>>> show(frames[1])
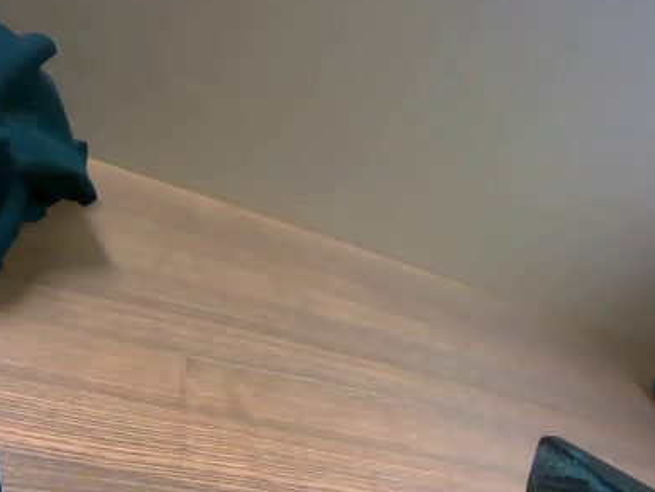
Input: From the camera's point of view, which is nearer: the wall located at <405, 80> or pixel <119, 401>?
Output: Pixel <119, 401>
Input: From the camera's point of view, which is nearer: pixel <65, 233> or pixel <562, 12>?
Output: Pixel <65, 233>
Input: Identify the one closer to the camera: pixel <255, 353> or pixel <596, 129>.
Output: Pixel <255, 353>
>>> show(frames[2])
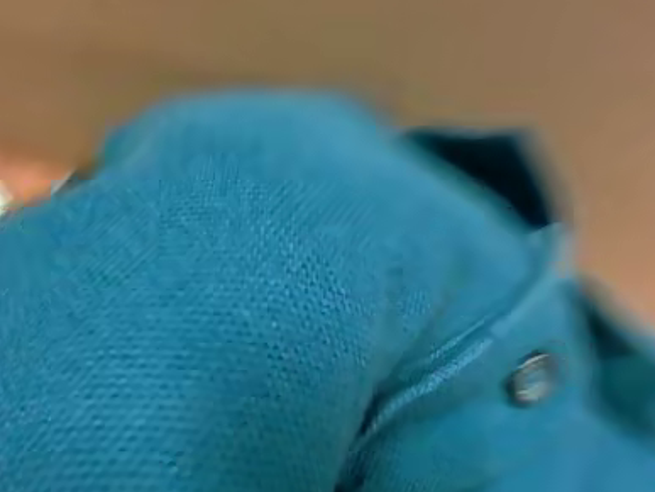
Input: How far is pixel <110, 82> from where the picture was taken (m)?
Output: 0.243 metres
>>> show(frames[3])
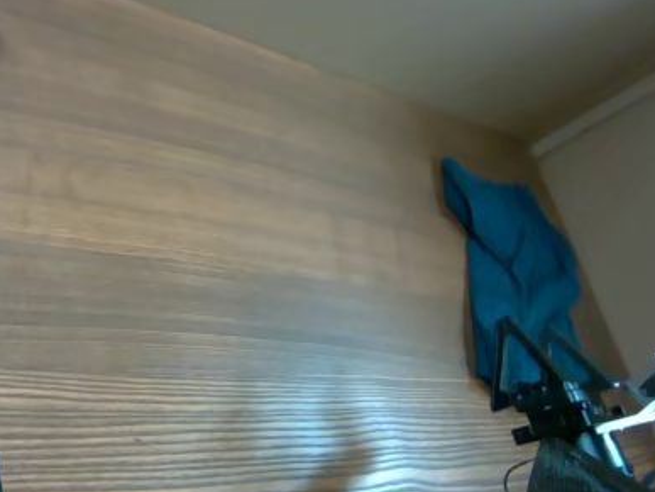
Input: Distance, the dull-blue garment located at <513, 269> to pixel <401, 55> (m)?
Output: 0.374 metres
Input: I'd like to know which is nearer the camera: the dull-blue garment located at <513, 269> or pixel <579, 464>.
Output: Pixel <579, 464>
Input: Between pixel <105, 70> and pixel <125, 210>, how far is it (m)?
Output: 0.189 metres
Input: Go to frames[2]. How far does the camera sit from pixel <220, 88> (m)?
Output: 0.236 metres
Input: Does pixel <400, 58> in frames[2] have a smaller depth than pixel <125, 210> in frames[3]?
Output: Yes
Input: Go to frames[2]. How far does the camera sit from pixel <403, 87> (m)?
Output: 0.220 metres
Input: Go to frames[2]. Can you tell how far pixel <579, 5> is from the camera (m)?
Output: 0.184 metres
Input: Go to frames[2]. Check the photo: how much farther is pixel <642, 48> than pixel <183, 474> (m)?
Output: 0.133 metres
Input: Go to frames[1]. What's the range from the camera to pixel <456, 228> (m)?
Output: 0.708 metres
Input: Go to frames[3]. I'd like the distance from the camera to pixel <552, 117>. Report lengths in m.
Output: 1.116 metres
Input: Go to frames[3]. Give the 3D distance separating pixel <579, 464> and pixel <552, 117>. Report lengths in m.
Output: 1.138 metres
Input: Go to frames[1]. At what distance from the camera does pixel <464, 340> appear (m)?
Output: 0.612 metres
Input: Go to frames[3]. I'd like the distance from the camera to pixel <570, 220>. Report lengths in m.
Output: 1.089 metres
